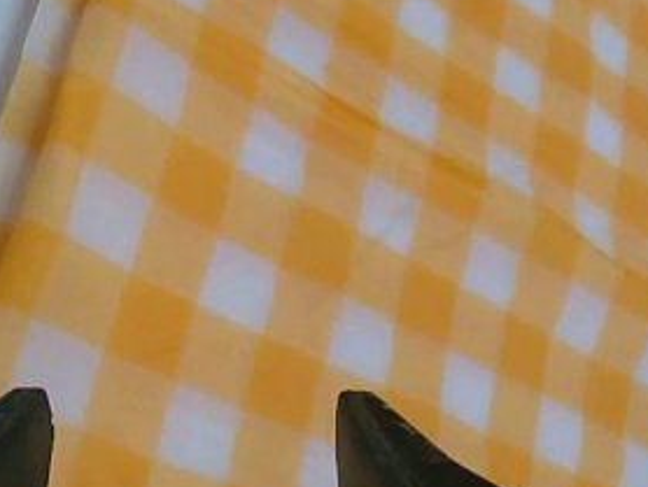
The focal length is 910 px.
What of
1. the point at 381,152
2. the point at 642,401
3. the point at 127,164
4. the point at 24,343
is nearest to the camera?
the point at 24,343

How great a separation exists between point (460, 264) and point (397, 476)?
257 mm

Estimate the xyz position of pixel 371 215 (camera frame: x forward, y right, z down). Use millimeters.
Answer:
(338, 17, -10)

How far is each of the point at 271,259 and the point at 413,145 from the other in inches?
3.33

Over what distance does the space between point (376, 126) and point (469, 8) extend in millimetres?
83

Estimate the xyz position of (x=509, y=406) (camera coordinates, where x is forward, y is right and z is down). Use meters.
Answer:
(0.355, 0.071, 0.063)

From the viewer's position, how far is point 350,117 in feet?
1.124

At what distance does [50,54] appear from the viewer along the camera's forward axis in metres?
0.276

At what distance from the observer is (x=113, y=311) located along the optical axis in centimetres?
26.6

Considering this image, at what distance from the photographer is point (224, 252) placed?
0.295 m

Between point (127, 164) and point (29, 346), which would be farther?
point (127, 164)

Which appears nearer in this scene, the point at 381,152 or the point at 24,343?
the point at 24,343

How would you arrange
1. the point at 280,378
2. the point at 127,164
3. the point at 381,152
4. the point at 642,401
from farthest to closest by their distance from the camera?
1. the point at 642,401
2. the point at 381,152
3. the point at 280,378
4. the point at 127,164

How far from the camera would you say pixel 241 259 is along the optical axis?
0.981 feet

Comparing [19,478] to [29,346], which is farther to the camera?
[29,346]

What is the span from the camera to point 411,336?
13.22 inches

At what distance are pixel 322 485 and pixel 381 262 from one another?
0.085 metres

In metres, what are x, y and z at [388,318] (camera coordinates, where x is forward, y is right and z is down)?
(0.332, 0.023, 0.027)

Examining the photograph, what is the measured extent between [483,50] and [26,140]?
0.677 ft

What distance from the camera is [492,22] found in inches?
15.83

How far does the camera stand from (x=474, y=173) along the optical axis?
0.373 metres

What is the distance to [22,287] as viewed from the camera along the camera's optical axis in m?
0.248
